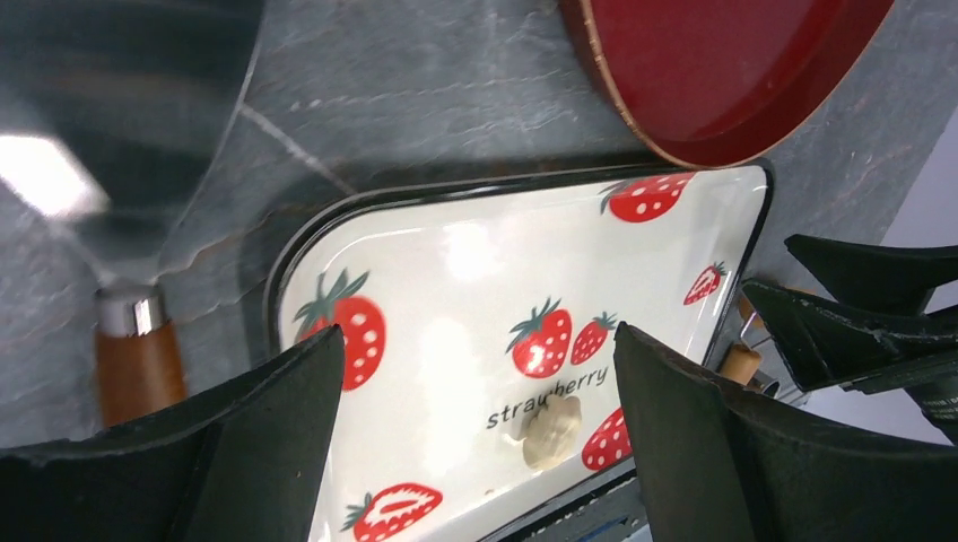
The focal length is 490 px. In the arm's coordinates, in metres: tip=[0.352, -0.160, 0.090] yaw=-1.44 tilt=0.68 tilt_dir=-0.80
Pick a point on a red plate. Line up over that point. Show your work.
Red plate: pixel (716, 70)
Going straight down, the gripper lands at: (380, 243)
Error right in the picture ≈ 0.210 m
Error up in the picture ≈ 0.057 m
Picture right, in the arm's axes = (cos(yaw), sin(yaw)) = (cos(-1.44), sin(-1.44)) = (0.130, -0.991)
Picture up, in the arm's axes = (-sin(yaw), cos(yaw)) = (0.991, 0.130)
Move = error right × picture right + error up × picture up = 0.210 × (0.130, -0.991) + 0.057 × (0.991, 0.130) = (0.084, -0.201) m
Target = tip + move = (0.352, -0.160) + (0.084, -0.201) = (0.436, -0.361) m
Length of the move = √(0.084² + (-0.201)²) = 0.218 m
Lined up already (within 0.02 m)? 0.218 ≥ 0.02, so no
